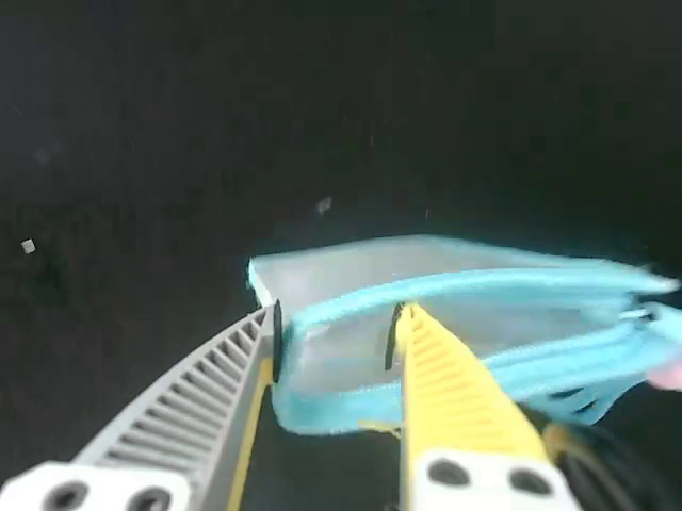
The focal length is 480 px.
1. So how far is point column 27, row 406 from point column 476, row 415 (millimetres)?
350 millimetres.
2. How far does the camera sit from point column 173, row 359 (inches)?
13 inches.
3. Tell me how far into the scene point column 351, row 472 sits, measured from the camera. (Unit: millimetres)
324 millimetres.
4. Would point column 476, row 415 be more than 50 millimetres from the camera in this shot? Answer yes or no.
Yes.
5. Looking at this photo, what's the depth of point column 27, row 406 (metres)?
0.33 metres.
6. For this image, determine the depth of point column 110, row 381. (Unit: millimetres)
333 millimetres.
